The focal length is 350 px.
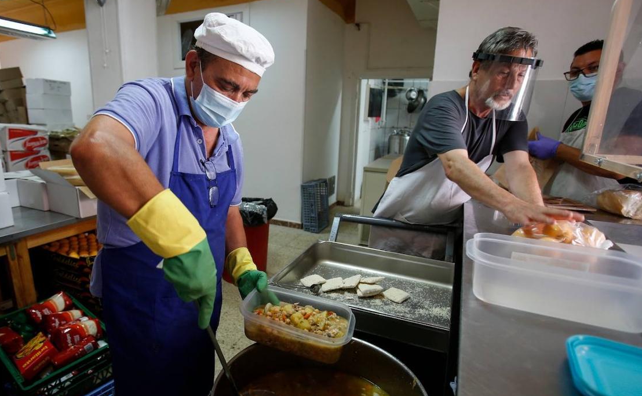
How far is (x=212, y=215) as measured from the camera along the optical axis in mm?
1140

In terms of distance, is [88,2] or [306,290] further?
[88,2]

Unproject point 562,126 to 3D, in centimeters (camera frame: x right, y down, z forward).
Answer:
(165, -49, 243)

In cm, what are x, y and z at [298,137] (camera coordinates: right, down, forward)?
(-30, -79, 458)

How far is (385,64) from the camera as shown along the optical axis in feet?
17.2

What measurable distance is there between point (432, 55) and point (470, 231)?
174 inches

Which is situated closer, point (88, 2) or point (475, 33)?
point (475, 33)

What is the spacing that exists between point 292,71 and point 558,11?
9.47ft

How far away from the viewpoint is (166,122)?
1.00 meters

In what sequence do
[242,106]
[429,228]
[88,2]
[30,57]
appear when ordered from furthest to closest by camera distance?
[30,57] → [88,2] → [429,228] → [242,106]

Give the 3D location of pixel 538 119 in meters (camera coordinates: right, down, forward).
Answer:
(1.51, -0.54, 2.47)

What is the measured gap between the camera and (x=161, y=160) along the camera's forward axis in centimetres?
102

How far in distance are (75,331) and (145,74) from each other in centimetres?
251

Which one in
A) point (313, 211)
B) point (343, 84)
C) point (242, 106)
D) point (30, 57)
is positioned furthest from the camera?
point (30, 57)

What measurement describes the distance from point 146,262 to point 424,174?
1.30 metres

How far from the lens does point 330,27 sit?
492 centimetres

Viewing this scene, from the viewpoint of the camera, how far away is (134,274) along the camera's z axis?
3.48ft

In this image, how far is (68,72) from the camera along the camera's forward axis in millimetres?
6641

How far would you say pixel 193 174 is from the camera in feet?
3.51

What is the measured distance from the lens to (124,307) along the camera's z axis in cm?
110

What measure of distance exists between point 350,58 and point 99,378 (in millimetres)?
5131

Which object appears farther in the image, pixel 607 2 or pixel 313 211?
pixel 313 211

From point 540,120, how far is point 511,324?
230 centimetres
